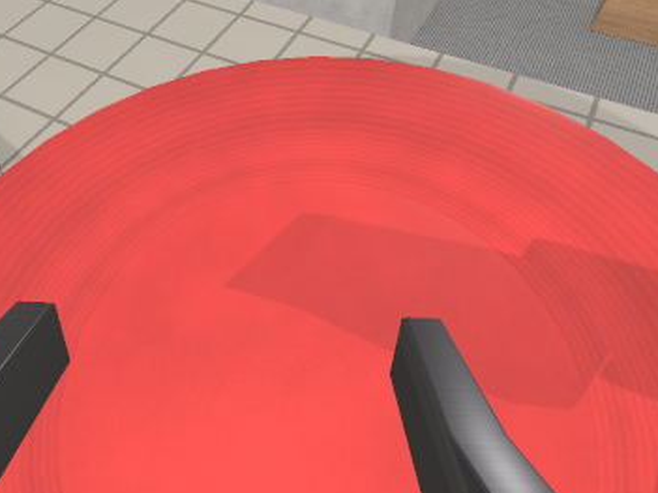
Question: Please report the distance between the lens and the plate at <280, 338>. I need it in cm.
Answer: 12.6

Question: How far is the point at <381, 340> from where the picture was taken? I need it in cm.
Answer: 12.8

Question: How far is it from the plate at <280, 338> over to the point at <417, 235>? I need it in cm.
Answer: 5.5

